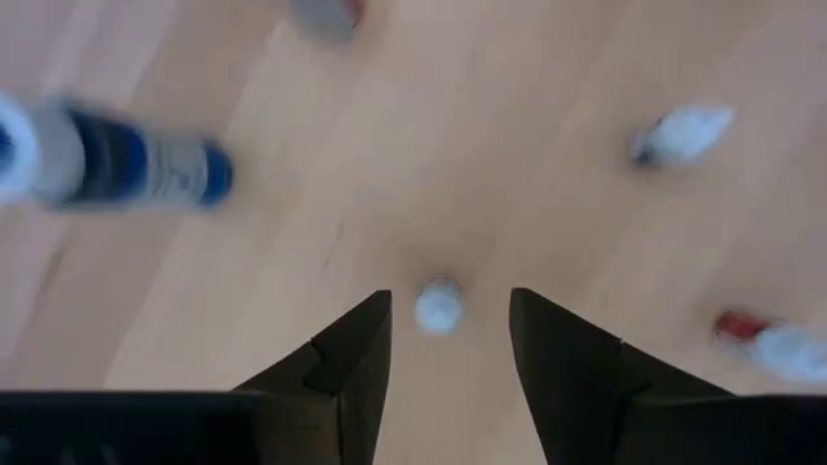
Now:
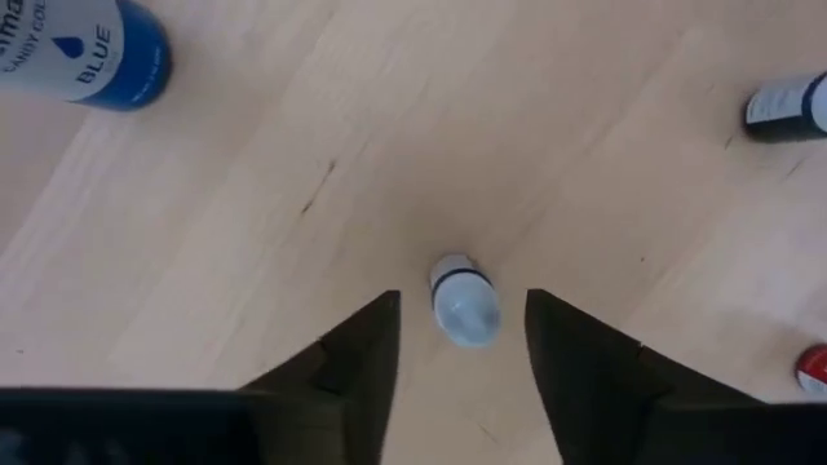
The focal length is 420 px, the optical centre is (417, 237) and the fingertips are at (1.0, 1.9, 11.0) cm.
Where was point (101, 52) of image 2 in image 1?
[197, 179]
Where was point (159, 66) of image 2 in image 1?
[226, 179]
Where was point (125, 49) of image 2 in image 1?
[208, 175]
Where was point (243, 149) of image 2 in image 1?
[283, 222]
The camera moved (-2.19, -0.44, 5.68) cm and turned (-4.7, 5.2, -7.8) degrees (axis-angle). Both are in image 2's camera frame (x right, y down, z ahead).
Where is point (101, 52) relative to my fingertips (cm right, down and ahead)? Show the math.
Same point in image 1: (197, 179)
Lens distortion: small
With the camera's turn undone = (197, 179) rotated by (4.7, -5.2, 7.8) degrees = (155, 105)
Shift in x = 155 - 101 = 54 px
Pixels from centre = 155 - 417 = -262 px
Depth = (focal length × move right - pixels from centre × move ahead) / shift = (420 × (-2.19) - (-262) × 5.68) / 54 = (-919.8 - (-1488.16)) / 54 = 568.36 / 54 = 10.5 cm
Right of the camera = (x - centre x) × depth / focal length = (101 - 417) × 10.5 / 420 = -7.9 cm
Down from the camera = (y - centre y) × depth / focal length = (52 - 237) × 10.5 / 420 = -4.6 cm
Offset = (right, down, depth) - fingertips = (-7.9, -4.6, 10.5) - (1.0, 1.9, 11.0) = (-8.9, -6.5, -0.5) cm
If I closed now, would that point be between the fingertips? no
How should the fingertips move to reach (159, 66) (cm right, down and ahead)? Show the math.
Same point in image 1: (226, 179)
Lens distortion: small
With the camera's turn undone = (226, 179) rotated by (4.7, -5.2, 7.8) degrees = (187, 110)
Shift in y = 110 - 66 = 44 px
Pixels from centre = 110 - 237 = -127 px
Depth = (focal length × move down - pixels from centre × move ahead) / shift = (420 × (-0.44) - (-127) × 5.68) / 44 = (-184.8 - (-721.36)) / 44 = 536.56 / 44 = 12.2 cm
Right of the camera = (x - centre x) × depth / focal length = (159 - 417) × 12.2 / 420 = -7.5 cm
Down from the camera = (y - centre y) × depth / focal length = (66 - 237) × 12.2 / 420 = -5.0 cm
Offset = (right, down, depth) - fingertips = (-7.5, -5.0, 12.2) - (1.0, 1.9, 11.0) = (-8.5, -6.9, 1.2) cm
If I closed now, would that point be between the fingertips? no
